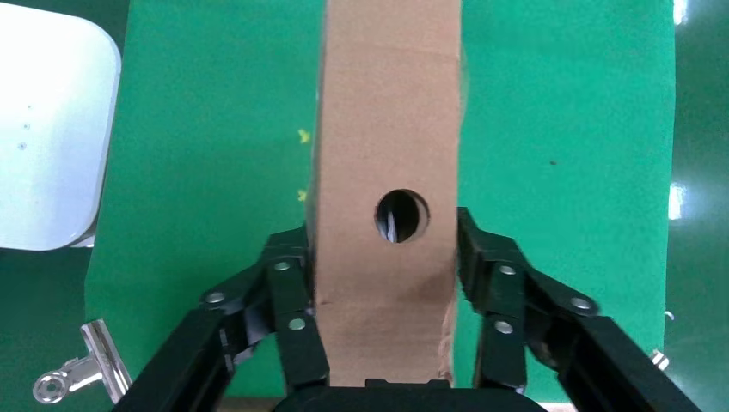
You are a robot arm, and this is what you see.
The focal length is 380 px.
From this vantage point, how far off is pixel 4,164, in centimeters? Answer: 39.9 cm.
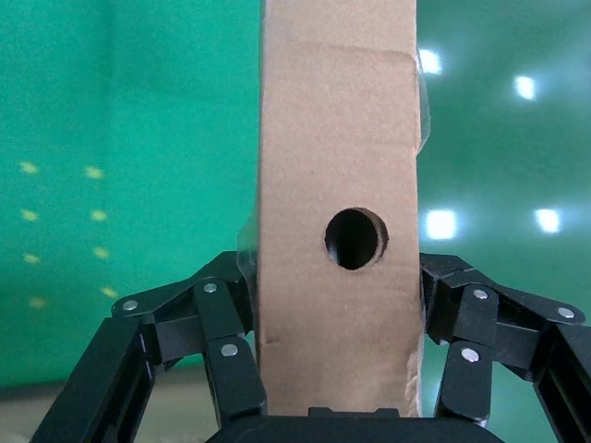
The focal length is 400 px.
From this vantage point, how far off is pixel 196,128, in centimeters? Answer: 60.9 cm.
